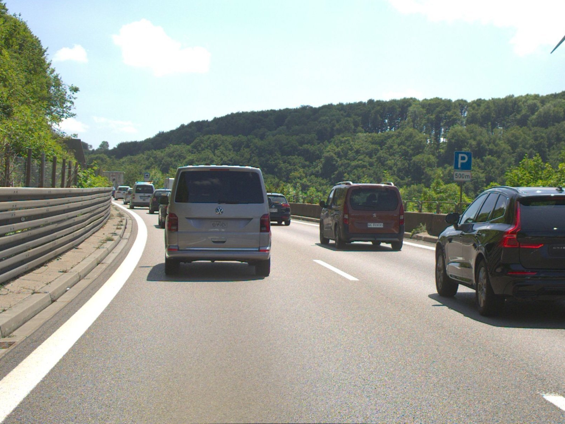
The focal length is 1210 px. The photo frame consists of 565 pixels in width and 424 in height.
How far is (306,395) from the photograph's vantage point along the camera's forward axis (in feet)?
29.4

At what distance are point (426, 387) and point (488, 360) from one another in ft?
5.92

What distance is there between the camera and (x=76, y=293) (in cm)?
1737

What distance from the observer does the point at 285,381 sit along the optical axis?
9655 millimetres

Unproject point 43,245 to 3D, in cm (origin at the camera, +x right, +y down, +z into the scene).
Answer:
(-384, 53, 1950)

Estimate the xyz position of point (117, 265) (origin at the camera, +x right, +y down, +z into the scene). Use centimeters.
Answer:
(-319, 104, 2345)

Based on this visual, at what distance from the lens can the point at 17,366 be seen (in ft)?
34.0

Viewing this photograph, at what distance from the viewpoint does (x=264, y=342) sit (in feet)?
40.0

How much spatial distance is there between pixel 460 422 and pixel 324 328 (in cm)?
559

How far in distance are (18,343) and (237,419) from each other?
4.20 meters

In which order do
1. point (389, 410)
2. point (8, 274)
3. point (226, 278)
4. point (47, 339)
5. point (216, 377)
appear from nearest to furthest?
1. point (389, 410)
2. point (216, 377)
3. point (47, 339)
4. point (8, 274)
5. point (226, 278)

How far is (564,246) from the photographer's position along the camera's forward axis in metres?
13.7

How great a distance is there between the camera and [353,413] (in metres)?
8.46

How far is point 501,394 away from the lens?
937 cm

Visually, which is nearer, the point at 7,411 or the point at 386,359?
the point at 7,411

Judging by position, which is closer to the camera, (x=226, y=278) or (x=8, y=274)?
(x=8, y=274)

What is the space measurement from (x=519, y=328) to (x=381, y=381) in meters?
4.63

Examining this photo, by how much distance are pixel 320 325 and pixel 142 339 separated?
7.95 feet

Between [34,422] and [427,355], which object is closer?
[34,422]

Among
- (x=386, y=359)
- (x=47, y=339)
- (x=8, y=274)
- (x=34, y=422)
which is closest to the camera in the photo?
(x=34, y=422)

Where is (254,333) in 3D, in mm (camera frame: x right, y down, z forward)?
(-296, 1286, 12903)

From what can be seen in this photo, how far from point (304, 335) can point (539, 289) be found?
2.83 m

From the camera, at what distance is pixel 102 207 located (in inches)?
1289
